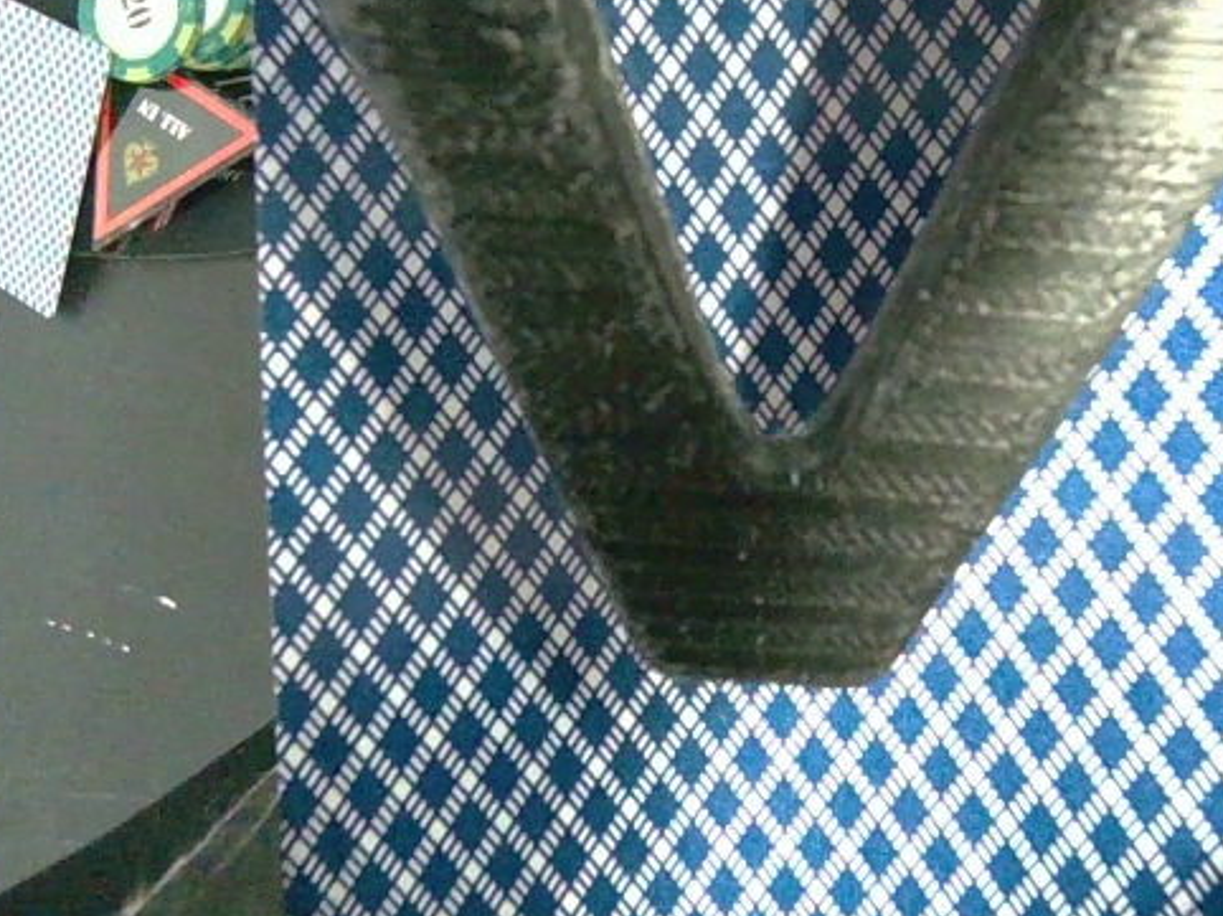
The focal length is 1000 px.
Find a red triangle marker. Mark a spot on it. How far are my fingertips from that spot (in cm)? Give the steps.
Where the fingertips would meet: pixel (743, 705), depth ≈ 9.6 cm
Red triangle marker: pixel (166, 150), depth ≈ 28.4 cm
Ahead = object depth - fingertip depth = 28.4 - 9.6 = 18.8 cm
Right of the fingertips ≈ -16.5 cm
Down from the fingertips ≈ -9.3 cm
Distance = √(ahead² + right² + down²) = √(18.8² + (-16.5)² + (-9.3)²) = 26.7 cm
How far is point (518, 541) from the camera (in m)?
0.067
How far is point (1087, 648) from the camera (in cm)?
6.5
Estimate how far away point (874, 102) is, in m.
0.063
